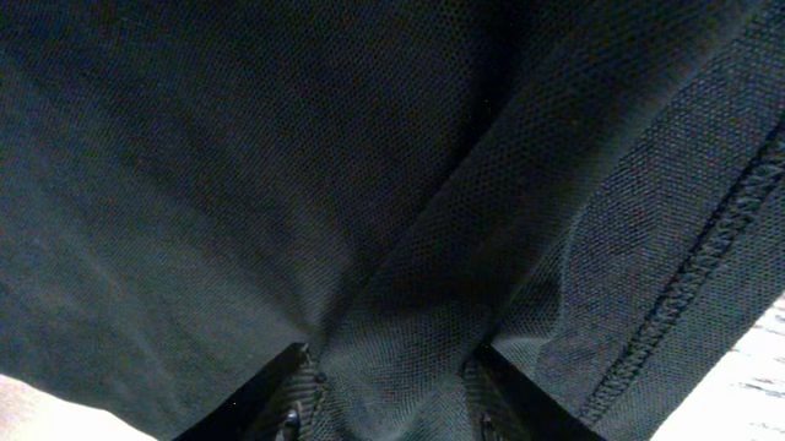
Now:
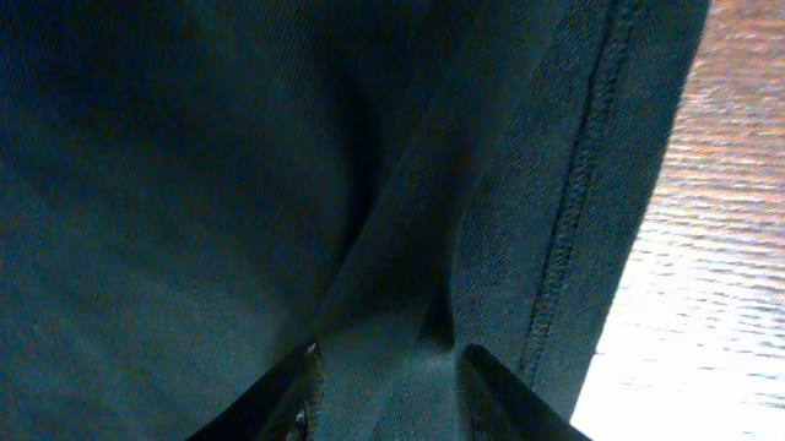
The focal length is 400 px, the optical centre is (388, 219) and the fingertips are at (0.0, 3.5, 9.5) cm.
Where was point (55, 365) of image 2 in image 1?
[64, 283]
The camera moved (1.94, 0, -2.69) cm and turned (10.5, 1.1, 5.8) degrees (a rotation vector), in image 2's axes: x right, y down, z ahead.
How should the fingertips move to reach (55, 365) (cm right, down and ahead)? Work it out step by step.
Match in image 1: (64, 283)
Lens distortion: small
Without the rotation = (64, 283) rotated by (-10.5, -1.1, -5.8) degrees = (45, 399)
Shift in y = 399 - 365 = 34 px
Pixels from centre = 399 - 219 = 180 px
Depth = (focal length · move down - pixels from centre · move ahead) / shift = (400 · 0 - 180 · (-2.69)) / 34 = (0 - (-484.2)) / 34 = 484.2 / 34 = 14.2 cm
Right of the camera ≈ -12.0 cm
Down from the camera ≈ 5.3 cm
From the fingertips = (right, down, depth) - fingertips = (-12.0, 5.3, 14.2) - (0.0, 3.5, 9.5) = (-12.0, 1.8, 4.7) cm
Between the fingers? no
